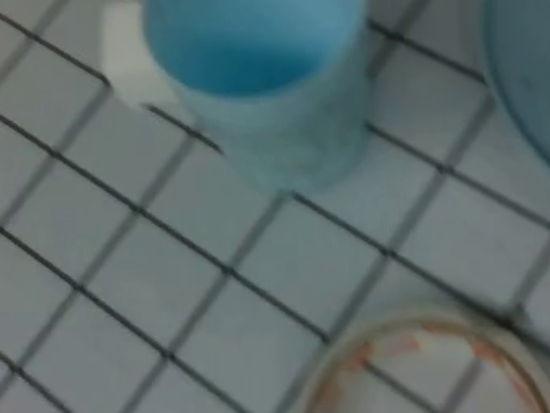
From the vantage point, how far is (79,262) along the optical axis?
0.386 m

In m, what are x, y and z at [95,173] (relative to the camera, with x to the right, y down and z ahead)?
(-0.074, -0.013, 0.401)

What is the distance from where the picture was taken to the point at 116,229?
1.274 ft

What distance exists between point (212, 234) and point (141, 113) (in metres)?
0.065

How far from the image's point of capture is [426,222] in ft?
1.203

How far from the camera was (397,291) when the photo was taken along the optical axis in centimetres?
35.5

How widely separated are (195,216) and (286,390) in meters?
0.080

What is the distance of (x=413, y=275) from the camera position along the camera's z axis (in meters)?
0.363

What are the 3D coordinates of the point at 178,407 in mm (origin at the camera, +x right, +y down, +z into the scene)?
(-35, 74, 358)

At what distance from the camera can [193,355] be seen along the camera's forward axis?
0.367 m

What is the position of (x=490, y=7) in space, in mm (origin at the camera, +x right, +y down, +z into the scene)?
(82, -76, 385)

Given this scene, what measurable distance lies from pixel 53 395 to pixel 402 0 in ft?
0.695

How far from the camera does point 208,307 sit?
370 mm

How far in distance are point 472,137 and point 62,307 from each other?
0.556 ft

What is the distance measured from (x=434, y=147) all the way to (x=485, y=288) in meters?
0.059

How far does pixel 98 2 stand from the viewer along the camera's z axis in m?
0.436

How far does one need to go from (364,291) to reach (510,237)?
0.180 ft

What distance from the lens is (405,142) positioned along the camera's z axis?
0.383 meters
